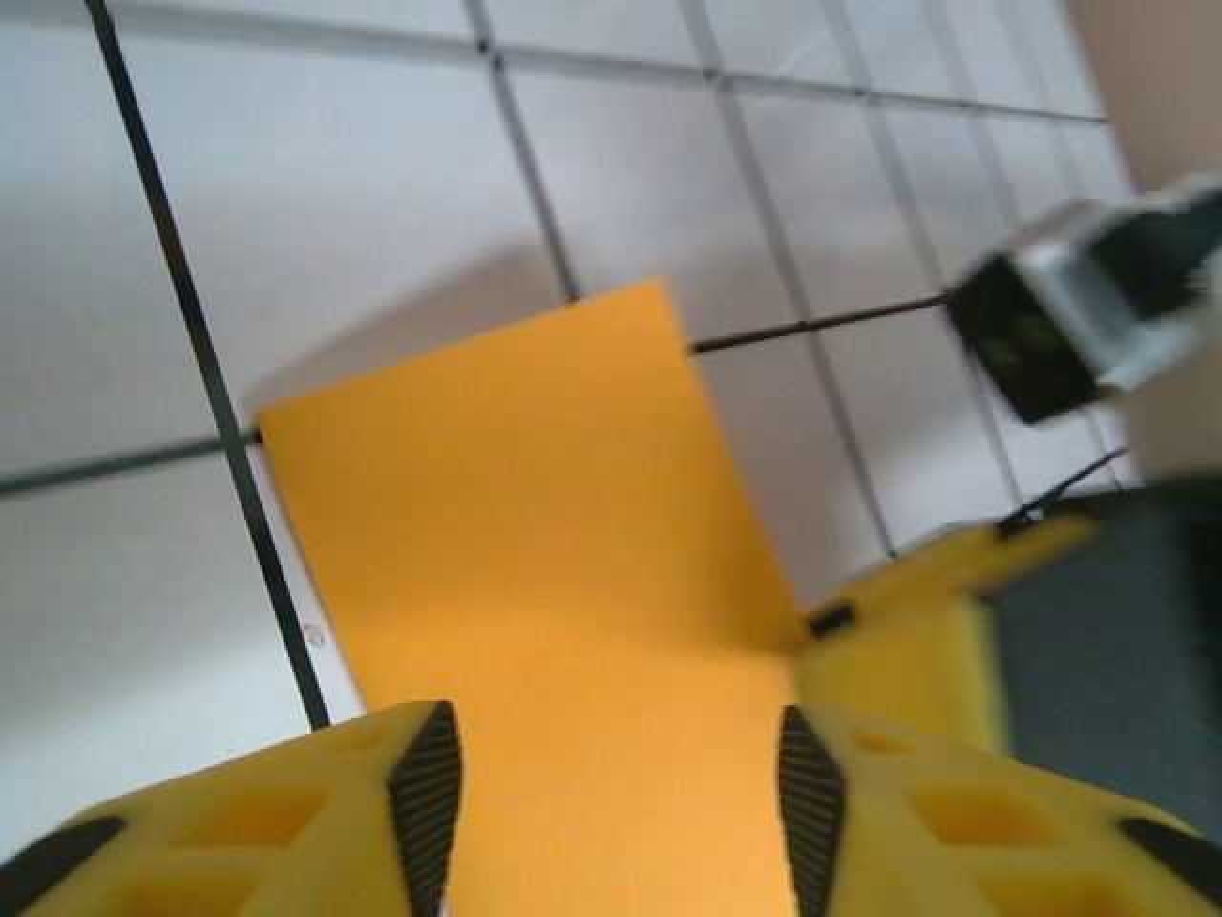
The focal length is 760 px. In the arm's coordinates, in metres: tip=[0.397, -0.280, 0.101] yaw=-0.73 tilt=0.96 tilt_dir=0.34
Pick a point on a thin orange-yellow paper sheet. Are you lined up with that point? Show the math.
Thin orange-yellow paper sheet: at (527, 530)
Spot straight below the gripper: (385, 732)
Offset right in the image ≈ 0.026 m
Offset up in the image ≈ 0.046 m
Image right, in the arm's axes = (cos(yaw), sin(yaw)) = (cos(-0.73), sin(-0.73)) = (0.745, -0.667)
Image up, in the arm's axes = (-sin(yaw), cos(yaw)) = (0.667, 0.745)
Move = offset right × image right + offset up × image up = 0.026 × (0.745, -0.667) + 0.046 × (0.667, 0.745) = (0.050, 0.017) m
Target = tip + move = (0.397, -0.280) + (0.050, 0.017) = (0.447, -0.263) m
Length of the move = √(0.050² + 0.017²) = 0.053 m
Lined up (within 0.02 m)? 0.053 ≥ 0.02, so no
